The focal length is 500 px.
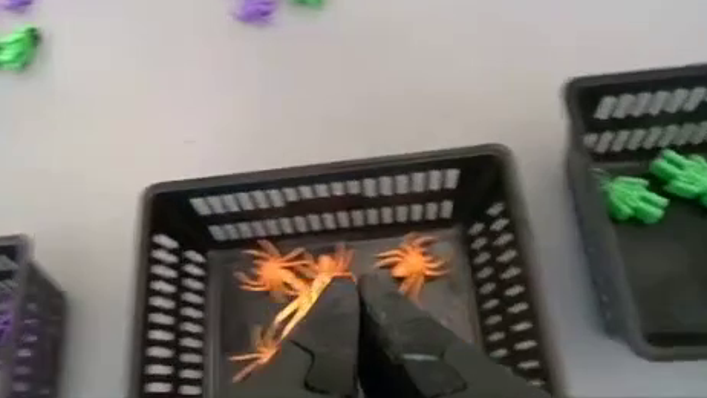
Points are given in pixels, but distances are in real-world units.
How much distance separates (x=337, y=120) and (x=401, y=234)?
3.03 inches

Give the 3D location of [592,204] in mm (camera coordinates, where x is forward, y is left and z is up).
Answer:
(223, -101, -3)

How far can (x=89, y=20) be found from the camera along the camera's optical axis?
0.324 meters

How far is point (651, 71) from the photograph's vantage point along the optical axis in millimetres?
218

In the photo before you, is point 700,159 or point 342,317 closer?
point 342,317

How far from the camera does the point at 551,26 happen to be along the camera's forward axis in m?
0.293

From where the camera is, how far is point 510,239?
207 millimetres

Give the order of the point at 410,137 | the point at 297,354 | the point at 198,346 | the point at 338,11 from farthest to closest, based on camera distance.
1. the point at 338,11
2. the point at 410,137
3. the point at 198,346
4. the point at 297,354

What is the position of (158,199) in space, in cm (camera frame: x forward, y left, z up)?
(20.2, 8.2, 0.0)

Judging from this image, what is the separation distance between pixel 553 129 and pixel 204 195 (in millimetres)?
178

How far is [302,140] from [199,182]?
83mm

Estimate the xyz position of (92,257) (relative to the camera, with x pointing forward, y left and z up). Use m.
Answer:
(0.256, 0.141, -0.032)

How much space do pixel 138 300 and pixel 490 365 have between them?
0.156m

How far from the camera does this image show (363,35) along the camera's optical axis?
11.82 inches

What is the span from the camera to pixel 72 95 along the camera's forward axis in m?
0.301

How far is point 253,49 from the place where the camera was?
0.995ft

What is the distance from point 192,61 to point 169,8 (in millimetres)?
49

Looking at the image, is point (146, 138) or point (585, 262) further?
point (146, 138)

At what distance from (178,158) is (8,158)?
0.366ft

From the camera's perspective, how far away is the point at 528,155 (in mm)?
262

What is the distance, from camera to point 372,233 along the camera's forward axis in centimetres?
24.2

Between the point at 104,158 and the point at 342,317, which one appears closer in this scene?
the point at 342,317

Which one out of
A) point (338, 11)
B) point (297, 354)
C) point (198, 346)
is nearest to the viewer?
point (297, 354)
